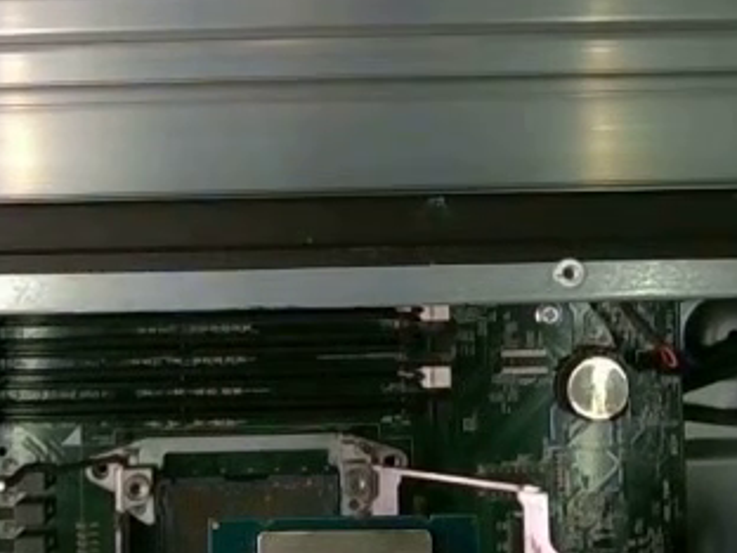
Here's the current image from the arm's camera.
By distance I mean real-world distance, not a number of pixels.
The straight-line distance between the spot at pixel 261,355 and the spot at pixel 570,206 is 161 mm.
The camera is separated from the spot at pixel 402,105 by 339 mm.
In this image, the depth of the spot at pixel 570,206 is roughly 160 mm.
